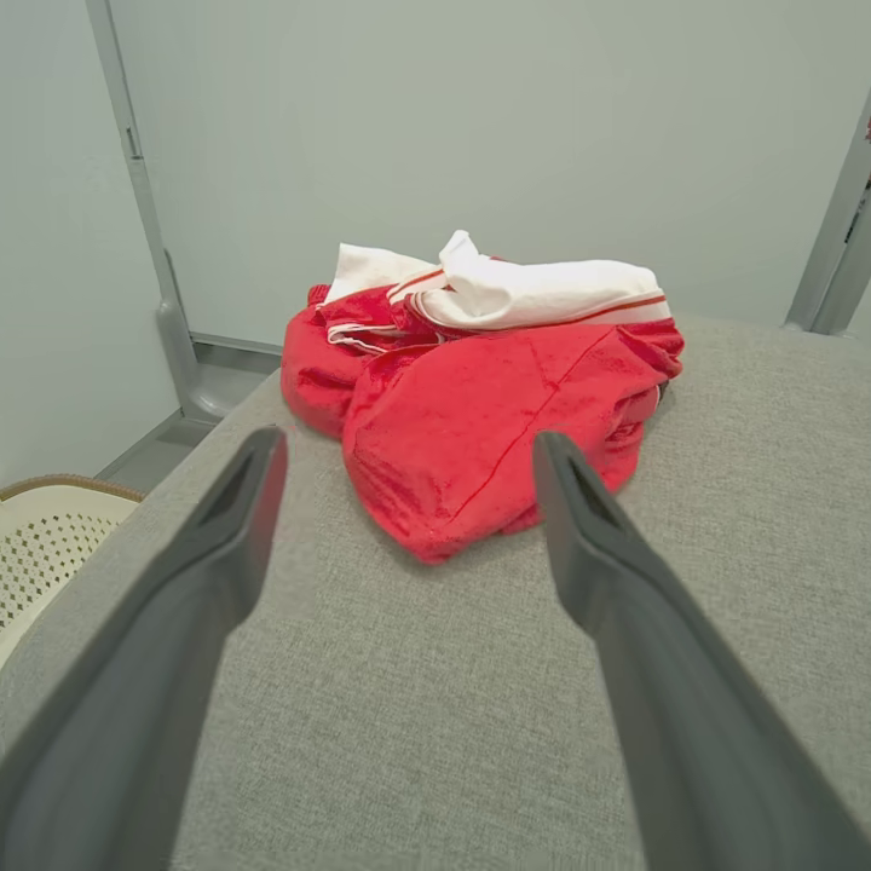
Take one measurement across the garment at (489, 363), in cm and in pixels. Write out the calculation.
Physical size ~ 21.7 cm
Edges: (322, 432), (663, 293)
Size in the image = sqrt((663 - 322)**2 + (432 - 293)**2) = 368 px
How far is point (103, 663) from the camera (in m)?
0.062
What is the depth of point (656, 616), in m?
0.069
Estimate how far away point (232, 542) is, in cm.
7.9
